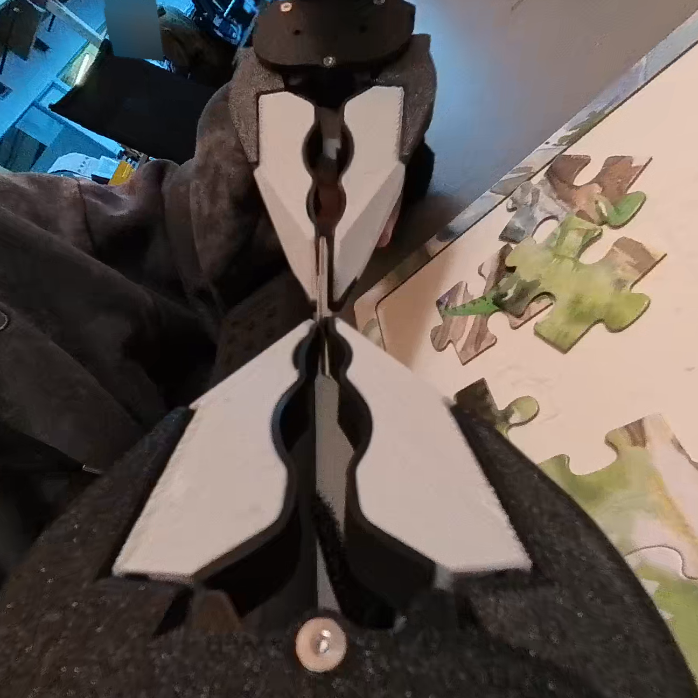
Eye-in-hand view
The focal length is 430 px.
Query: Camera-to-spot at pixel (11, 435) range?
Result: 31.0 cm
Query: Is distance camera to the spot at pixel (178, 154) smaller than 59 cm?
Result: no
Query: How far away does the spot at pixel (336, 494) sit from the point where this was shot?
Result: 22.9 cm
